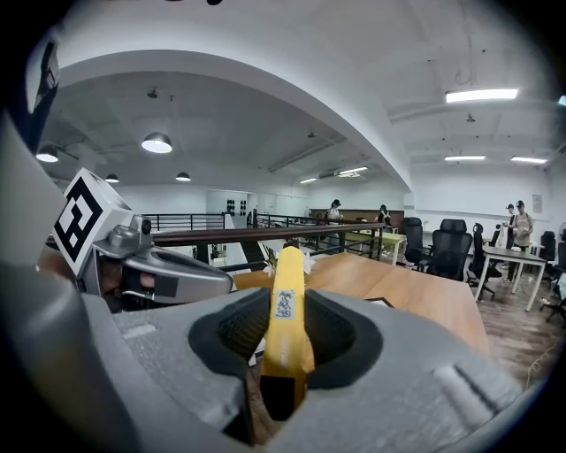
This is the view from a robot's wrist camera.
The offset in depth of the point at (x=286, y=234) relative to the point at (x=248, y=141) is -2.83 metres.
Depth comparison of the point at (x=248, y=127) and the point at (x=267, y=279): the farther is the point at (x=248, y=127).
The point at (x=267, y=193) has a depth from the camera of 6.03 metres.
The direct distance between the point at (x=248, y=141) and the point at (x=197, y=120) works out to 1.65 metres.
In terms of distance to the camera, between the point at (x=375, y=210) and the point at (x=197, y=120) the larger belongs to the point at (x=375, y=210).
